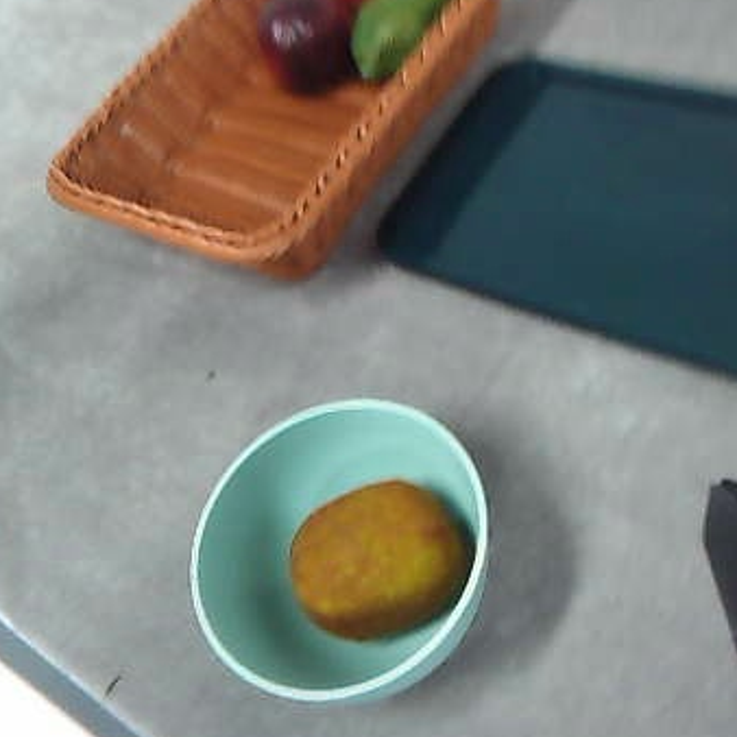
[INFO] forward TCP travel left to the bowl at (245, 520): 9.4 in
[INFO] forward TCP travel left to the flat dark teal plate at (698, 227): 13.5 in
[INFO] wrist-cam gripper alignment to the bowl: Left by 1.6 in and down by 6.6 in
[INFO] the flat dark teal plate side relative to gripper (left/right): Right
